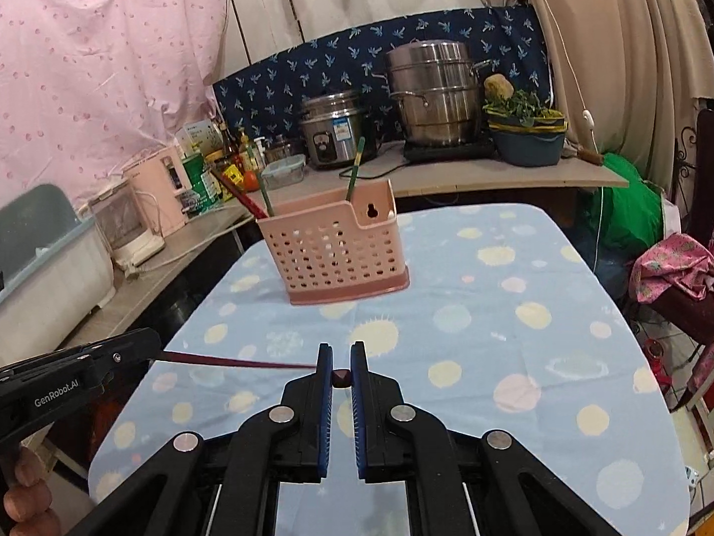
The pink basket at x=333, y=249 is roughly 18 centimetres across.
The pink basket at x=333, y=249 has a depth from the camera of 41 centimetres.
